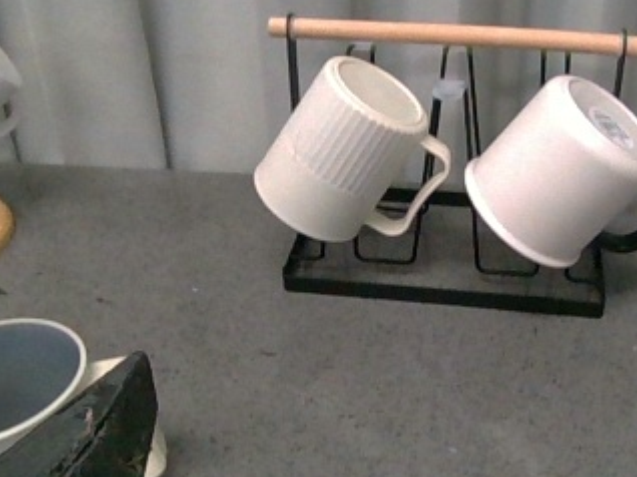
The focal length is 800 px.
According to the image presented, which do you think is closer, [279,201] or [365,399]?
[365,399]

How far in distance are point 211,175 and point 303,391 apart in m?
0.288

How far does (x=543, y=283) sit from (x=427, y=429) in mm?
158

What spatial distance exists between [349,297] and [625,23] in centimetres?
30.8

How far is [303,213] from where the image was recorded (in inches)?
20.25

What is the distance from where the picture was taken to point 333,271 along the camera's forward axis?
0.584m

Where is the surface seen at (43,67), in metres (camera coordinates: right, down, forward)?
(-0.230, -0.145, 0.689)

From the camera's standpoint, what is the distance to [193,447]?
46.1cm

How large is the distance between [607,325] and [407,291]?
13.7cm

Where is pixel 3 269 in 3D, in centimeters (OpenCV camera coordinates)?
(-23.3, 2.2, 62.2)

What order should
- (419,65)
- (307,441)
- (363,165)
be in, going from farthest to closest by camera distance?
1. (419,65)
2. (363,165)
3. (307,441)

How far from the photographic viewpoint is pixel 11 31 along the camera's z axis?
69.8 centimetres

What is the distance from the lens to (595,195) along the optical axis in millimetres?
451

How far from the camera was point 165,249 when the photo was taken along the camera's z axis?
24.83 inches

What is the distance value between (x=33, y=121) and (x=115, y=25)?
0.432ft

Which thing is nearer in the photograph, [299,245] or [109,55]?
[299,245]

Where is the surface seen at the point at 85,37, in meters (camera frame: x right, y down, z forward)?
(-0.190, -0.166, 0.668)

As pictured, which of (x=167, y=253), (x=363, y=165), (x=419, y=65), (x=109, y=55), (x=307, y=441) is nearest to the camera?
(x=307, y=441)

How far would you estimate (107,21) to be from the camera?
65.8 centimetres

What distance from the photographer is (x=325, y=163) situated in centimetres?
49.2

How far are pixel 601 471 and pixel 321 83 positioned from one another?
0.276 metres

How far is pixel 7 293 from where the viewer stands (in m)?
0.596

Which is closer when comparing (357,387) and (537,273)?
(357,387)
